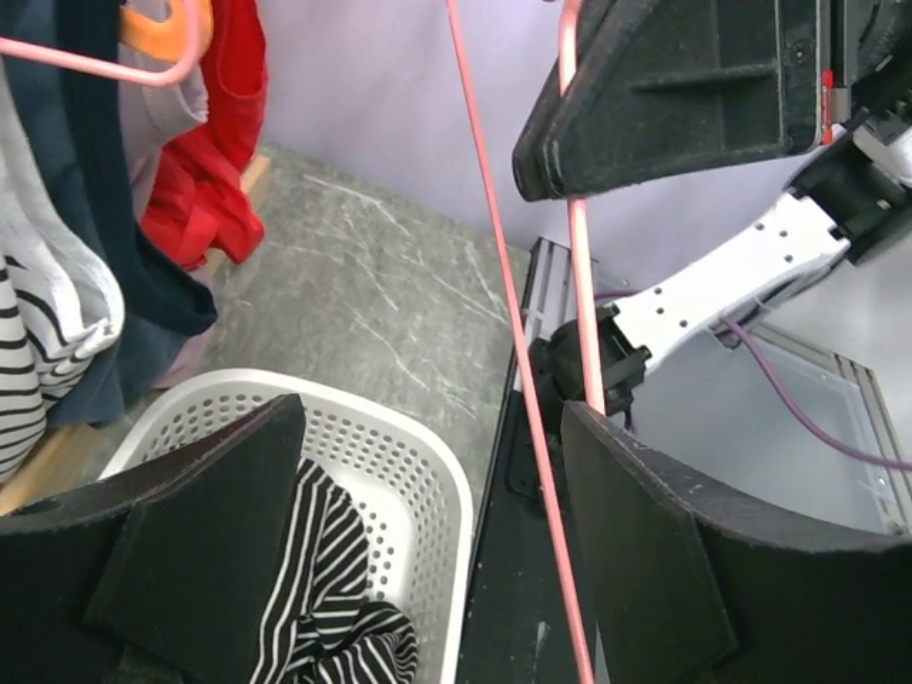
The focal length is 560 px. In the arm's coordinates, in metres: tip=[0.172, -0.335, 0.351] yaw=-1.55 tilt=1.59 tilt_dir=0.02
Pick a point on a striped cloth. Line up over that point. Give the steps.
Striped cloth: pixel (324, 634)
Where the gripper would land: (311, 629)
Offset right in the picture ≈ 0.008 m
Offset up in the picture ≈ -0.001 m
Picture right, in the arm's axes = (cos(yaw), sin(yaw)) = (cos(-1.55), sin(-1.55)) = (0.021, -1.000)
Picture up, in the arm's axes = (-sin(yaw), cos(yaw)) = (1.000, 0.021)
Move = offset right × picture right + offset up × picture up = 0.008 × (0.021, -1.000) + (-0.001) × (1.000, 0.021) = (-0.001, -0.008) m
Goal = tip + move = (0.172, -0.335) + (-0.001, -0.008) = (0.171, -0.343) m
Distance to move = √((-0.001)² + (-0.008)²) = 0.008 m
Lined up already (within 0.02 m)? 0.008 < 0.02, so yes
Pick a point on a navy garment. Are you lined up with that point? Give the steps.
Navy garment: pixel (67, 110)
Where the gripper would land: (311, 629)
Offset right in the picture ≈ -0.134 m
Offset up in the picture ≈ 0.102 m
Picture right, in the arm's axes = (cos(yaw), sin(yaw)) = (cos(-1.55), sin(-1.55)) = (0.021, -1.000)
Picture up, in the arm's axes = (-sin(yaw), cos(yaw)) = (1.000, 0.021)
Move = offset right × picture right + offset up × picture up = -0.134 × (0.021, -1.000) + 0.102 × (1.000, 0.021) = (0.099, 0.136) m
Goal = tip + move = (0.172, -0.335) + (0.099, 0.136) = (0.271, -0.199) m
Distance to move = √(0.099² + 0.136²) = 0.168 m
Lined up (within 0.02 m)? 0.168 ≥ 0.02, so no
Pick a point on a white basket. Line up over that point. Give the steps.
White basket: pixel (403, 478)
Where the gripper would land: (311, 629)
Offset right in the picture ≈ 0.060 m
Offset up in the picture ≈ 0.132 m
Picture right, in the arm's axes = (cos(yaw), sin(yaw)) = (cos(-1.55), sin(-1.55)) = (0.021, -1.000)
Picture up, in the arm's axes = (-sin(yaw), cos(yaw)) = (1.000, 0.021)
Move = offset right × picture right + offset up × picture up = 0.060 × (0.021, -1.000) + 0.132 × (1.000, 0.021) = (0.133, -0.057) m
Goal = tip + move = (0.172, -0.335) + (0.133, -0.057) = (0.305, -0.392) m
Distance to move = √(0.133² + (-0.057)²) = 0.145 m
Lined up already (within 0.02 m)? 0.145 ≥ 0.02, so no
